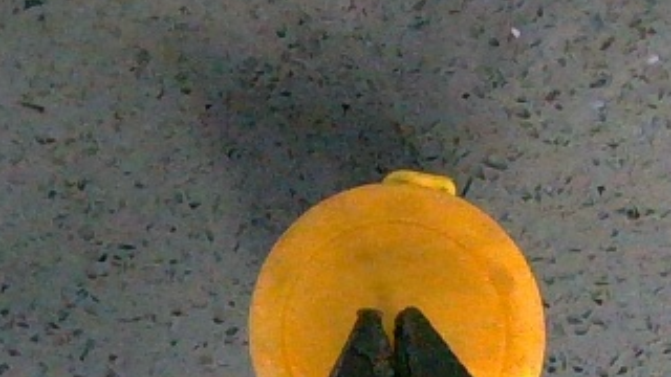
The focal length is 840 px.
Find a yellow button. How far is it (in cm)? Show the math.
Pixel: (395, 244)
Endpoints: (250, 310), (540, 291)
Span in the image = sqrt((540 - 250)^2 + (310 - 291)^2) = 291 px
Actual span ≈ 3.7 cm
Depth = focal length * actual span / span in the image = 840 * 3.7 / 291 = 10.7 cm
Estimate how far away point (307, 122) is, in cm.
17.7
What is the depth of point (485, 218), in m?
0.106
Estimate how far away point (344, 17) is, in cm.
17.9
